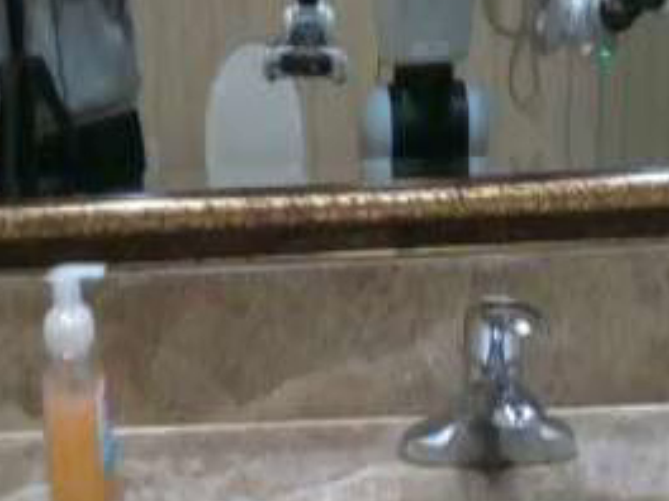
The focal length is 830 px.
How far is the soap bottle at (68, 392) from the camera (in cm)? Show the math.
Real size: about 4.3 cm
Endpoints: (44, 394), (105, 391)
Size in pixels = sqrt((105 - 44)^2 + (394 - 391)^2) = 61 px
Depth = focal length * real size / size in pixels = 830 * 4.3 / 61 = 58.5 cm
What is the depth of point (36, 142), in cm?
155.7
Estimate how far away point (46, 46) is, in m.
1.53
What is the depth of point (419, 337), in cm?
69.5
